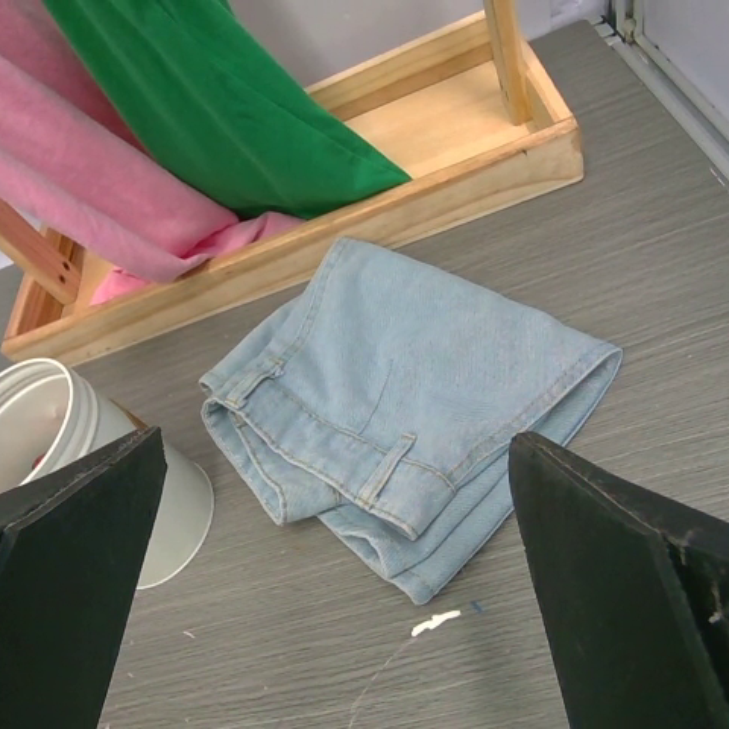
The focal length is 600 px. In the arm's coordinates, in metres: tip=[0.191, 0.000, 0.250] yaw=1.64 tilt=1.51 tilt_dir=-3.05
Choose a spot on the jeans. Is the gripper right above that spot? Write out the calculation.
Jeans: pixel (366, 410)
Spot straight below the gripper: (499, 643)
Error right in the picture ≈ -0.068 m
Error up in the picture ≈ 0.158 m
Picture right, in the arm's axes = (cos(yaw), sin(yaw)) = (cos(1.64), sin(1.64)) = (-0.069, 0.998)
Picture up, in the arm's axes = (-sin(yaw), cos(yaw)) = (-0.998, -0.069)
Move = error right × picture right + error up × picture up = -0.068 × (-0.069, 0.998) + 0.158 × (-0.998, -0.069) = (-0.153, -0.079) m
New position = tip + move = (0.191, 0.000) + (-0.153, -0.079) = (0.038, -0.079) m
Distance to move = √((-0.153)² + (-0.079)²) = 0.172 m
Lined up (within 0.02 m)? 0.172 ≥ 0.02, so no
